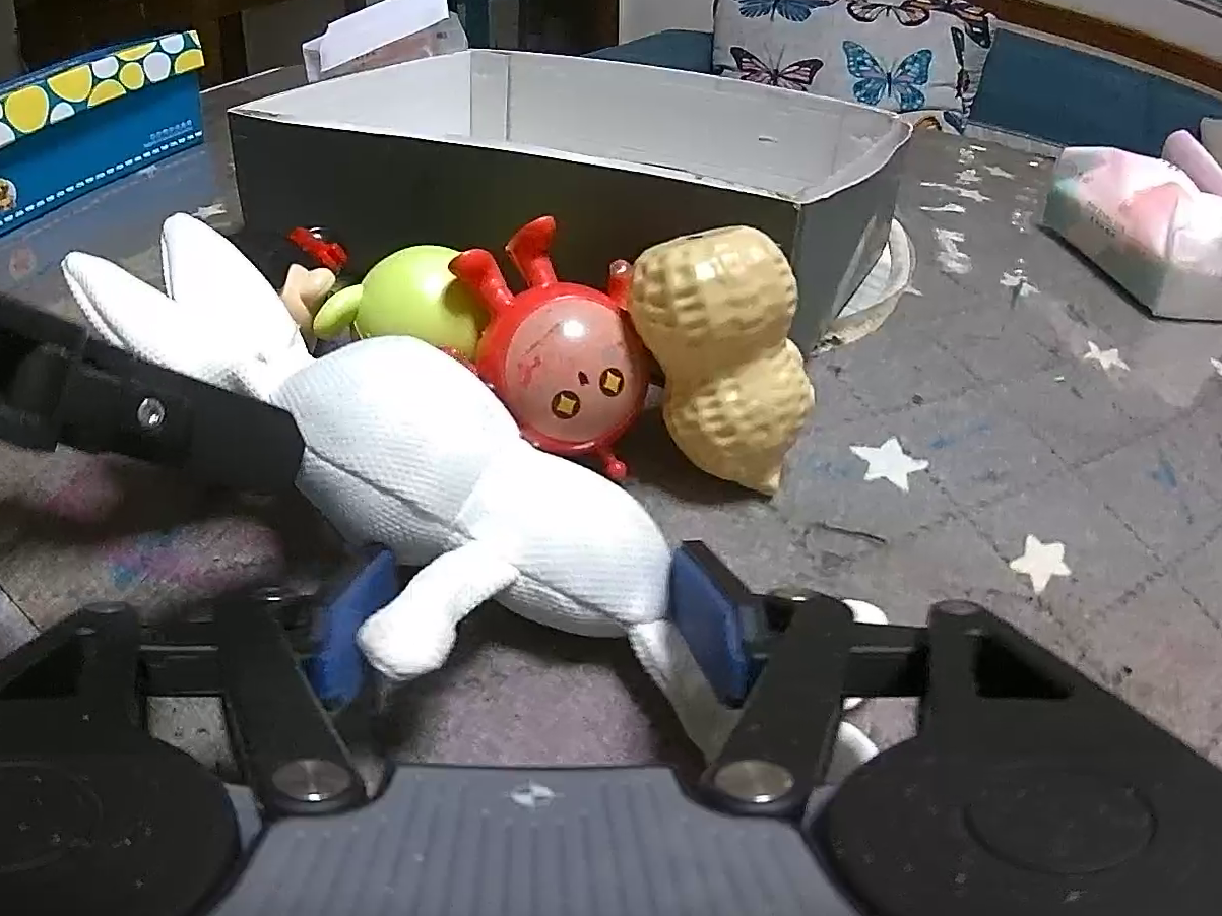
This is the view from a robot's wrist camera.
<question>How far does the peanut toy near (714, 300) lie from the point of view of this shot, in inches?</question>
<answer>7.2 inches.</answer>
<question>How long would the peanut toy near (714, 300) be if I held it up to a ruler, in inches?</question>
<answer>2.8 inches.</answer>
